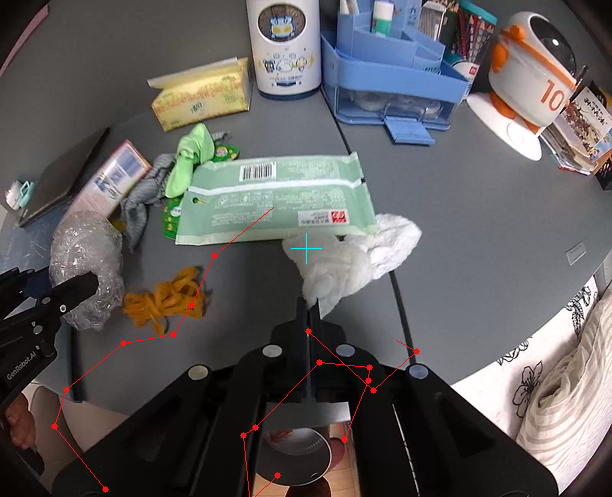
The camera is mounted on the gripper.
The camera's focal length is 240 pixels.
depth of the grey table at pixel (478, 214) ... 18 cm.
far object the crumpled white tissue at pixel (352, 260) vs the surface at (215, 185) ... The surface at (215, 185).
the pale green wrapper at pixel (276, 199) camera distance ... 18 cm.
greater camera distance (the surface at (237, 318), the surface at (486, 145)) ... The surface at (486, 145).
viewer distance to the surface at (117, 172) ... 15 cm.
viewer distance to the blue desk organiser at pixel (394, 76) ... 17 cm.
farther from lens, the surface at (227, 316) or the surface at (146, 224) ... The surface at (146, 224).
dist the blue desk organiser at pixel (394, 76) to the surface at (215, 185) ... 20 cm.
